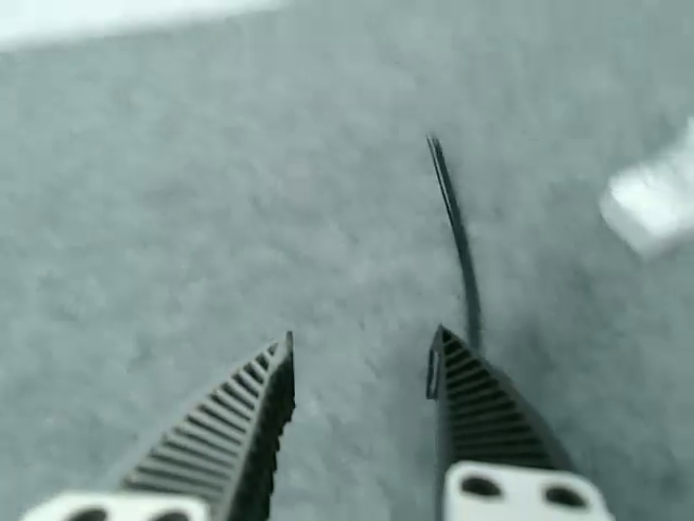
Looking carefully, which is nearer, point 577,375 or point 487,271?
point 577,375

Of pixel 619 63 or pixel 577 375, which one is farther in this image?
pixel 619 63

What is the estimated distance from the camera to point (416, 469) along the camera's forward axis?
0.18m

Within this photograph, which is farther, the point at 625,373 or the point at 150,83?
the point at 150,83

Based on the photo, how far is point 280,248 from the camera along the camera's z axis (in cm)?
24.1

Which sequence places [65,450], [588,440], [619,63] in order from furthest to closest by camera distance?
1. [619,63]
2. [65,450]
3. [588,440]

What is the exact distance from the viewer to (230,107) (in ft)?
1.01

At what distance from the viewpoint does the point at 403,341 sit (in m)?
0.20

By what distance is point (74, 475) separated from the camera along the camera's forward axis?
0.654ft

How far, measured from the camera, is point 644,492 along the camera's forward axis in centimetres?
16.3

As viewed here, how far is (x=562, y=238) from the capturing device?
0.22 meters

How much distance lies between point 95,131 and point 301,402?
235 mm

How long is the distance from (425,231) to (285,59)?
0.17m

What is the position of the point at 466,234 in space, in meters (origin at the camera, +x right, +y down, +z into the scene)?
(0.057, -0.012, 0.228)

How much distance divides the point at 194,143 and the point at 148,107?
0.06 metres

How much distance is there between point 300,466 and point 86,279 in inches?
5.96

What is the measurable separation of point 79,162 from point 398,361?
0.24 meters

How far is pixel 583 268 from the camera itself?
0.21 m

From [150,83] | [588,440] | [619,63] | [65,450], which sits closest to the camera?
[588,440]

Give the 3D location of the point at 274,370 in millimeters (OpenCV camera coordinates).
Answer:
(-15, 24, 107)

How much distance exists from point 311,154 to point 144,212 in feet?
0.32

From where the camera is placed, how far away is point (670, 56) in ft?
0.88

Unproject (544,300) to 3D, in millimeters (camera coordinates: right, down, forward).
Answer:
(83, 16, 204)
